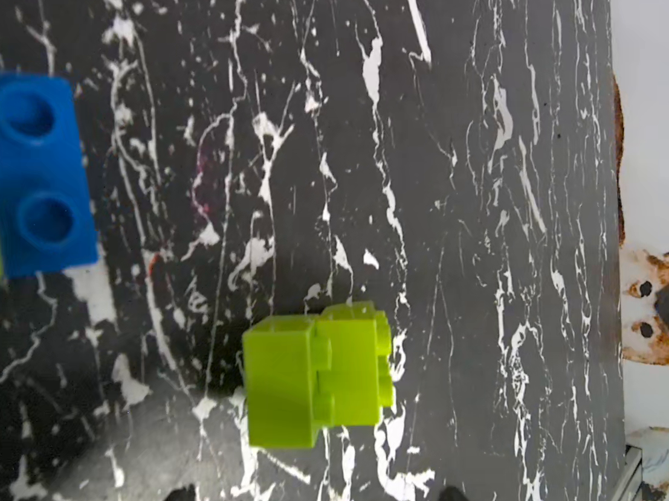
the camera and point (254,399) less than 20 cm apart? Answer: yep
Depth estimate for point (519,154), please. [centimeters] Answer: 28.6 cm
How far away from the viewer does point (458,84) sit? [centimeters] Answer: 23.5 cm
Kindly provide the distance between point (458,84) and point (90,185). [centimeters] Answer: 19.8 cm
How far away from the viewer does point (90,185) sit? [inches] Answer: 4.2 in
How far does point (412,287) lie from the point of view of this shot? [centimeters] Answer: 20.0 cm
